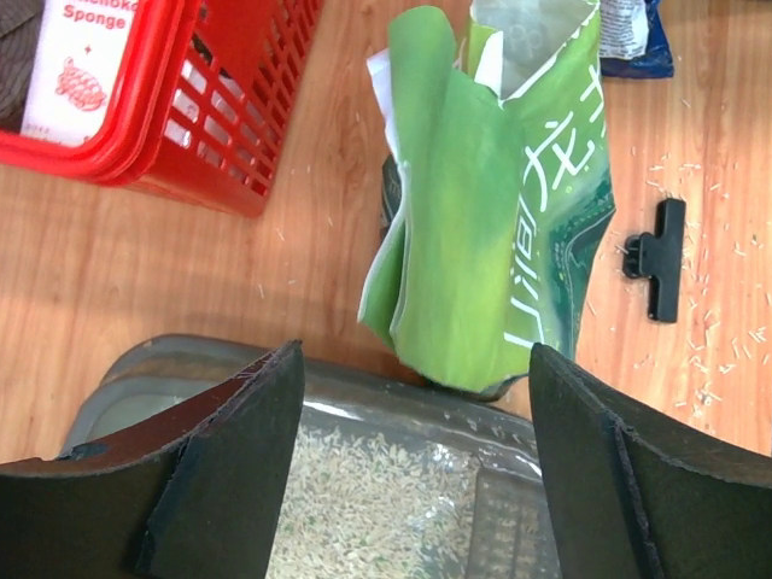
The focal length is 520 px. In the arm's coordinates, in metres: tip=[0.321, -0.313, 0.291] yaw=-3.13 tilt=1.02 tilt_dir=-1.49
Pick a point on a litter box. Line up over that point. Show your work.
Litter box: at (416, 499)
Going straight down, the gripper lands at: (427, 356)
Error right in the image ≈ -0.028 m
Error up in the image ≈ -0.112 m
Image right, in the arm's axes = (cos(yaw), sin(yaw)) = (cos(-3.13), sin(-3.13)) = (-1.000, -0.012)
Image up, in the arm's axes = (-sin(yaw), cos(yaw)) = (0.012, -1.000)
Move = error right × image right + error up × image up = -0.028 × (-1.000, -0.012) + (-0.112) × (0.012, -1.000) = (0.027, 0.112) m
Target = tip + move = (0.321, -0.313) + (0.027, 0.112) = (0.348, -0.201) m
Length of the move = √(0.027² + 0.112²) = 0.115 m
Lined up to begin with (within 0.02 m)? 0.115 ≥ 0.02, so no
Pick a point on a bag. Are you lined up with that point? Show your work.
Bag: at (477, 280)
Going straight down, the gripper lands at: (427, 356)
Error right in the image ≈ 0.017 m
Error up in the image ≈ 0.031 m
Image right, in the arm's axes = (cos(yaw), sin(yaw)) = (cos(-3.13), sin(-3.13)) = (-1.000, -0.012)
Image up, in the arm's axes = (-sin(yaw), cos(yaw)) = (0.012, -1.000)
Move = error right × image right + error up × image up = 0.017 × (-1.000, -0.012) + 0.031 × (0.012, -1.000) = (-0.017, -0.031) m
Target = tip + move = (0.321, -0.313) + (-0.017, -0.031) = (0.304, -0.344) m
Length of the move = √((-0.017)² + (-0.031)²) = 0.035 m
Lined up (within 0.02 m)? 0.035 ≥ 0.02, so no
